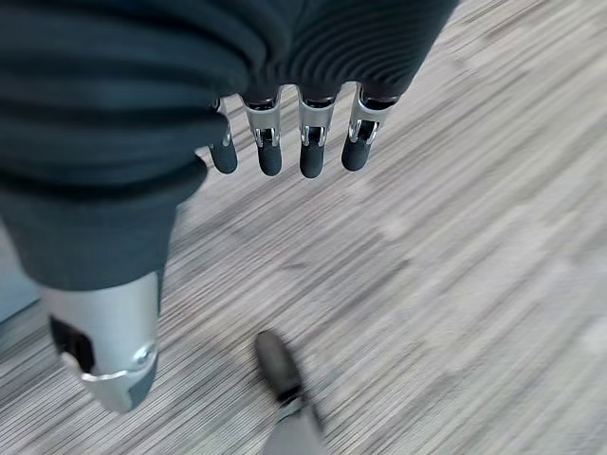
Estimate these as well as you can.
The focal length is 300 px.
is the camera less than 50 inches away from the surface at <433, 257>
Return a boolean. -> True
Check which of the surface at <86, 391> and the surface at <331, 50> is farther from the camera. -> surface at <86, 391>
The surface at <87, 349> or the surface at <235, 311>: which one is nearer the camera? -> surface at <87, 349>
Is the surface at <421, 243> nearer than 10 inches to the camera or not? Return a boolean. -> False
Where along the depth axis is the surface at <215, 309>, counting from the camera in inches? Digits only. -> 20.7
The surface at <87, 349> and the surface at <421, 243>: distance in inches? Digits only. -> 23.0
